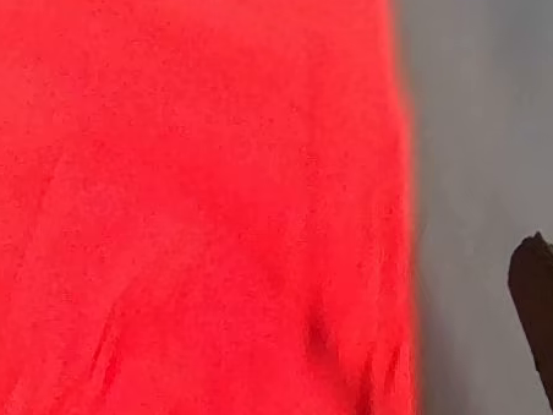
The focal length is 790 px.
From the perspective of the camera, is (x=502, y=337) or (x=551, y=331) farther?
(x=502, y=337)

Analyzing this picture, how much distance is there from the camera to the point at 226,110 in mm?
260

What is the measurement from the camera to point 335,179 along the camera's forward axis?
256 mm

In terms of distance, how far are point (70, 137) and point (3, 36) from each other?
4.3cm

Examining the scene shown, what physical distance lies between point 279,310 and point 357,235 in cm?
3.3

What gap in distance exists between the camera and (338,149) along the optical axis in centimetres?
25.9

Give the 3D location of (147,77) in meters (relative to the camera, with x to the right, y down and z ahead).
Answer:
(-0.043, -0.043, 0.261)

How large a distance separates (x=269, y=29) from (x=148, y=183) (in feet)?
0.209

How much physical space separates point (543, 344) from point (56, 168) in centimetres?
17.9

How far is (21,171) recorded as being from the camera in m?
0.256

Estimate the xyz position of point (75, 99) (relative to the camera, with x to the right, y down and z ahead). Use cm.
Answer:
(-6.7, -3.6, 25.9)

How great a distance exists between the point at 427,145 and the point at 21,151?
133 mm

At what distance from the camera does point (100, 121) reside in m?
0.258

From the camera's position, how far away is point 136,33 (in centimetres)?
26.3

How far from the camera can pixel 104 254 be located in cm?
24.9

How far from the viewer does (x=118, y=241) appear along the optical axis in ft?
0.821

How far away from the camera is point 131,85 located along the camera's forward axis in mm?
261

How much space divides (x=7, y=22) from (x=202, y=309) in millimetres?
117

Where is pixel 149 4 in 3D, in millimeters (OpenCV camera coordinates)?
(-43, -67, 265)
